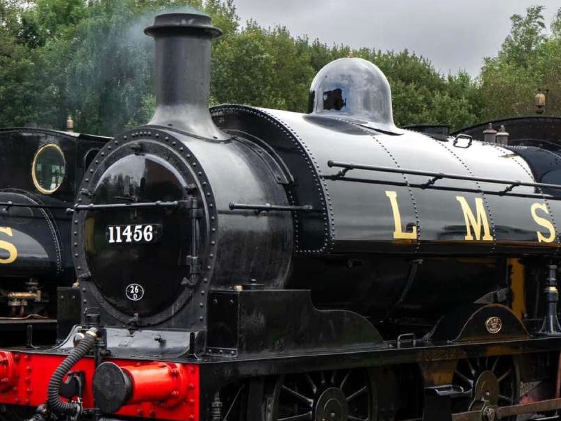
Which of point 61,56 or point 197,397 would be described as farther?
point 61,56

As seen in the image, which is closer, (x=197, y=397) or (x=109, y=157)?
(x=197, y=397)

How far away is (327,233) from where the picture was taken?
725 centimetres

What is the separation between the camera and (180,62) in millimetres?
7628

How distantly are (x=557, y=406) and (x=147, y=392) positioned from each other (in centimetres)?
417

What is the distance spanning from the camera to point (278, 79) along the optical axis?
45147 millimetres

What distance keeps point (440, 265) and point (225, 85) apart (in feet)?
105

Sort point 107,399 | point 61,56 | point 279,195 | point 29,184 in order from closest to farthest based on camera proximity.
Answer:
point 107,399
point 279,195
point 29,184
point 61,56

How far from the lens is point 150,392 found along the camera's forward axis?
640 centimetres

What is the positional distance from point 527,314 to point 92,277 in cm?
387

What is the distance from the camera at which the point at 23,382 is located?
7199mm

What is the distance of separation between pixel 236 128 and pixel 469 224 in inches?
74.6

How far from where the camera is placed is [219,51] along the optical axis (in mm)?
40267

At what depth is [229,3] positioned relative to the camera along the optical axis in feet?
182

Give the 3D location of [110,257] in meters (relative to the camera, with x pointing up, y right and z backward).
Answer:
(-0.31, -1.13, -7.45)

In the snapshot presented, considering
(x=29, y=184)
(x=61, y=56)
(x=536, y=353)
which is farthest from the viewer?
(x=61, y=56)

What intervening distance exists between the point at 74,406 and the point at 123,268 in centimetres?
104

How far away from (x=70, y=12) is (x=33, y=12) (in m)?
1.55

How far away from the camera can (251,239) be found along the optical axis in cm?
712

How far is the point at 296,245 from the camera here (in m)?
7.46

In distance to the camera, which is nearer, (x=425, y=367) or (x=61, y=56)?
(x=425, y=367)

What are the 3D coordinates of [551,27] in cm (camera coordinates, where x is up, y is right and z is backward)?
(737, 1093, -4502)

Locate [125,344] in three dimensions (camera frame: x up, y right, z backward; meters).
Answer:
(-0.86, -1.00, -7.26)
